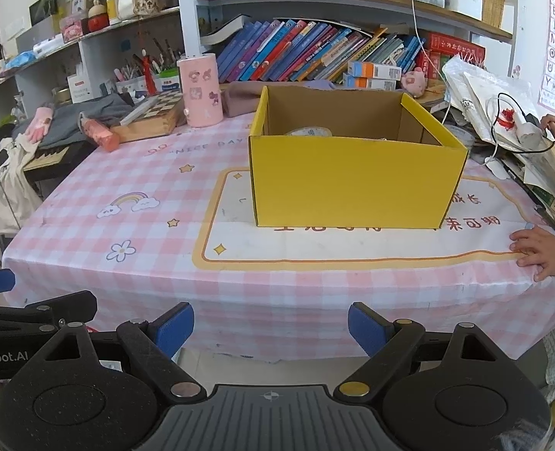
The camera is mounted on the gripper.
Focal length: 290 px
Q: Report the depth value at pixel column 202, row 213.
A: approximately 36.3 cm
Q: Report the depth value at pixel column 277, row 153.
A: approximately 27.2 cm
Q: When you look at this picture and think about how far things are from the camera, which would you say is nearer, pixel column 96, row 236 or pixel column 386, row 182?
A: pixel column 386, row 182
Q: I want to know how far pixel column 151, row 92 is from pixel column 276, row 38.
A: approximately 38.2 cm
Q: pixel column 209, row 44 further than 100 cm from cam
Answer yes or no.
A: no
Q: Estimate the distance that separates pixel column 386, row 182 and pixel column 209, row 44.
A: approximately 64.5 cm
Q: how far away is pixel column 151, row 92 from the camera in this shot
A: approximately 70.9 cm
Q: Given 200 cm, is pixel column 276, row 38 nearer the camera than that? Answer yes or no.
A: yes
